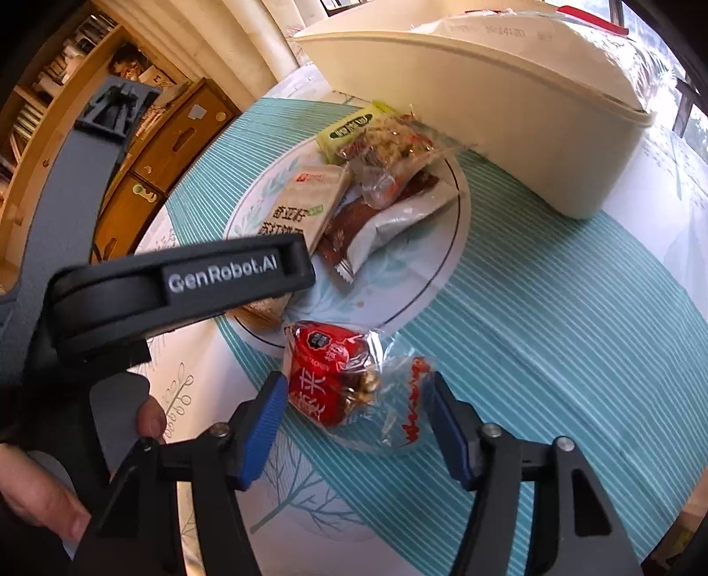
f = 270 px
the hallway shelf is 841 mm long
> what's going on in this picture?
a hand-held gripper is positioned around a red and clear wrapped snack on a table, with more packaged snacks on a plate behind it and a cream-colored bin nearby.
> Give me the depth of the spot at pixel 384,122. Reply in plain English.
It's roughly 15.1 cm from the lens.
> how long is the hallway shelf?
the hallway shelf is 841 mm long.
> What's the distance to the spot at pixel 350,531 from the camera position? Reply in plain English.
11.2 cm.
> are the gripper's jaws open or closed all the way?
they're open, with one on either side of a wrapped snack.
> What is the depth value of the red wrapped snack at 325,377? Reply in plain English.
Roughly 10.7 cm from the viewpoint.
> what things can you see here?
wrapped snacks, plate, cream bin, gripper, table, wooden drawers, curtain
